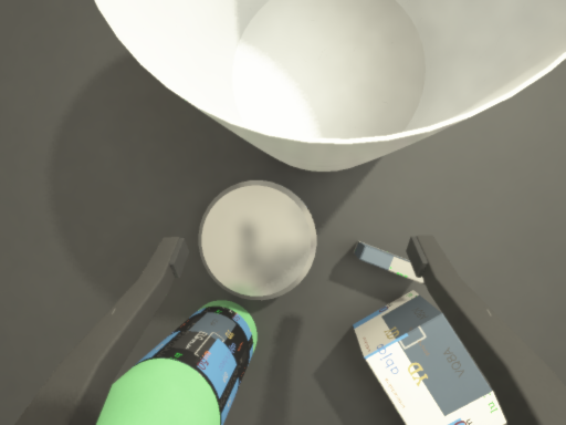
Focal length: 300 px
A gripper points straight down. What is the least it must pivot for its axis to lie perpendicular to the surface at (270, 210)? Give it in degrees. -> 0 degrees
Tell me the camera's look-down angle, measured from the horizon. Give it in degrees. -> 84 degrees
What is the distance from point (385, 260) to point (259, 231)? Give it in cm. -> 8.7 cm
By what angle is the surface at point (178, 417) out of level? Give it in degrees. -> 64 degrees
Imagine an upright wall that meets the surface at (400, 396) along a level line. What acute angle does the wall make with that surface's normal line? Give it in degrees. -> 0 degrees
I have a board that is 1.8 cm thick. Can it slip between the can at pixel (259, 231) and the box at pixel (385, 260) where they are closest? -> yes
